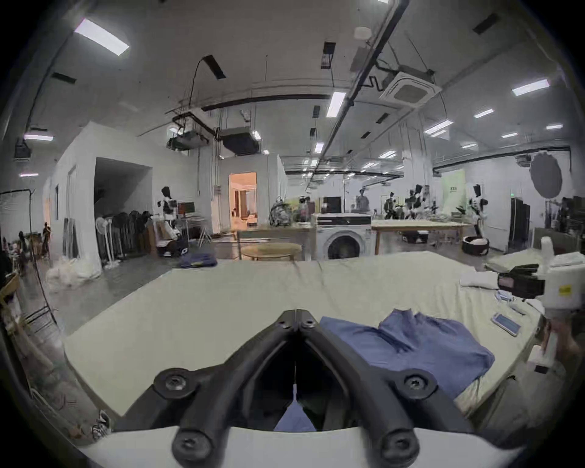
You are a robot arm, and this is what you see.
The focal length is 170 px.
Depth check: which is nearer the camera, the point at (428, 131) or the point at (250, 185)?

The point at (428, 131)

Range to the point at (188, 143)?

Around 477 cm

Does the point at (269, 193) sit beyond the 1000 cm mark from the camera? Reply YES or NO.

NO

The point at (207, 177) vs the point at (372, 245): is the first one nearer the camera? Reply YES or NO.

NO

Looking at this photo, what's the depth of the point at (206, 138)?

Around 517 cm

